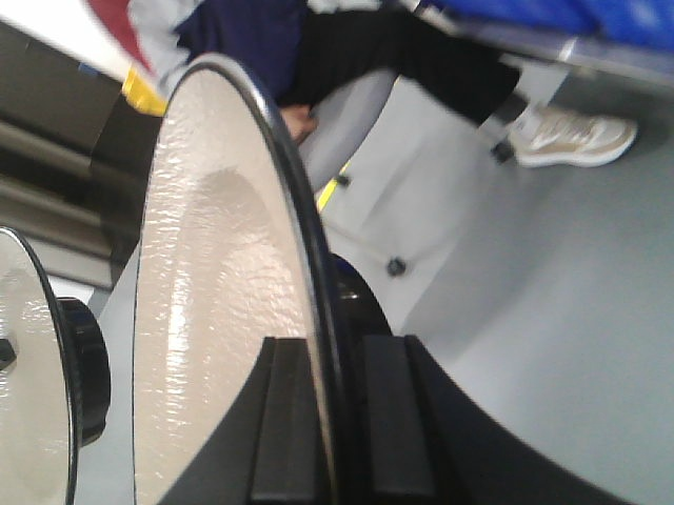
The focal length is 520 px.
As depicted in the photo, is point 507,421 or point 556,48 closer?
point 556,48

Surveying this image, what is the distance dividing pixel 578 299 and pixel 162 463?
1.050 meters

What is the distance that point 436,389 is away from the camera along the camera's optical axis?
0.092 meters

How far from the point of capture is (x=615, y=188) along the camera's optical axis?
1.128 metres

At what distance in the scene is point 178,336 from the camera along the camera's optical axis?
23.4 centimetres

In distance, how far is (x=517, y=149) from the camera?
1301mm

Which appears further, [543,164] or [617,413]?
[543,164]

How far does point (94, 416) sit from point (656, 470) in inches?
37.00

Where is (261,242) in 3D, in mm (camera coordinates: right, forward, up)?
(-26, 180, -3)

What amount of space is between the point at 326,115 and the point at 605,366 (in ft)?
2.674

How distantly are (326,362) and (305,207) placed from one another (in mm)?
32

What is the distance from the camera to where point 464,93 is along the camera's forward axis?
1.155 meters

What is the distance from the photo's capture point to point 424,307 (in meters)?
1.405

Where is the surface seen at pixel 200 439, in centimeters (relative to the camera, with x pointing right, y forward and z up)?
(-5.4, 20.7, -8.1)

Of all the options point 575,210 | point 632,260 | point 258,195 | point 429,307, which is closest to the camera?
point 258,195

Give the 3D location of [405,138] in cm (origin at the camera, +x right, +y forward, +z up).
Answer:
(23.5, 175.2, 32.5)

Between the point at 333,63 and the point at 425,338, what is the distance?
0.731 metres

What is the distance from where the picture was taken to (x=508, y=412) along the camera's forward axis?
1126 mm

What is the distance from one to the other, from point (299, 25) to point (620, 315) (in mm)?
932

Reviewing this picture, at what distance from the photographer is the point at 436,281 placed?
1.409 metres

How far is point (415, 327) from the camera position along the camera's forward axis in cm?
140.8

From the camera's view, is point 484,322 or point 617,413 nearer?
point 617,413

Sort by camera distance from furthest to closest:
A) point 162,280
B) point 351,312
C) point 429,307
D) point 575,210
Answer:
point 429,307
point 575,210
point 351,312
point 162,280
